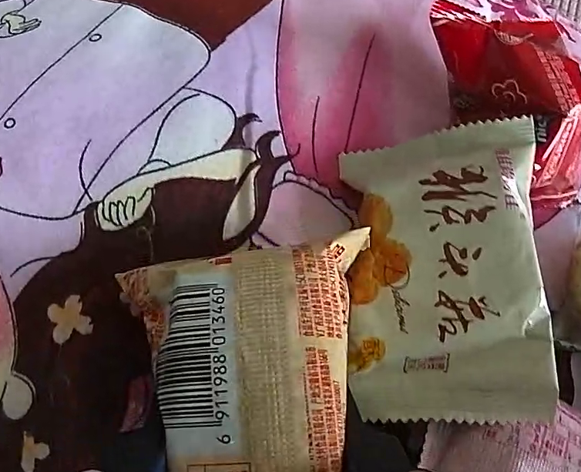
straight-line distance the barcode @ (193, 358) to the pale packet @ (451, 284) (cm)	7.1
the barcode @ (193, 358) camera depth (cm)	9.2
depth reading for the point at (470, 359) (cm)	11.5
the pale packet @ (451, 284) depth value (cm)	12.1
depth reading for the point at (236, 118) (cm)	14.9
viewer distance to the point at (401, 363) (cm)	12.0
